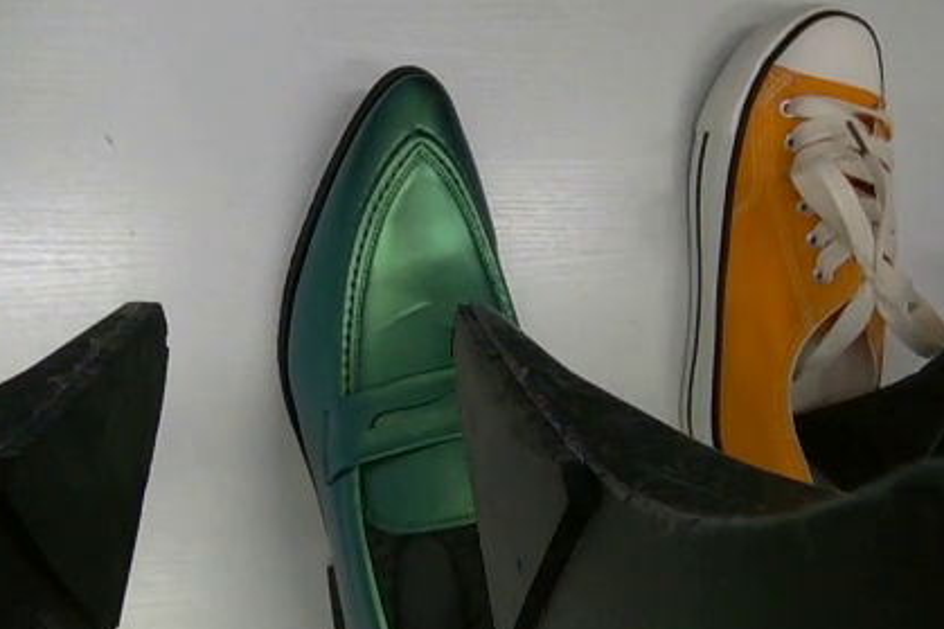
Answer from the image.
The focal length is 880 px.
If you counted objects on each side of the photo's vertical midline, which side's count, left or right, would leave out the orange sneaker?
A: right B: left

B: left

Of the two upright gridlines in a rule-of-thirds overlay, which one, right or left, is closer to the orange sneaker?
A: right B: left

A: right

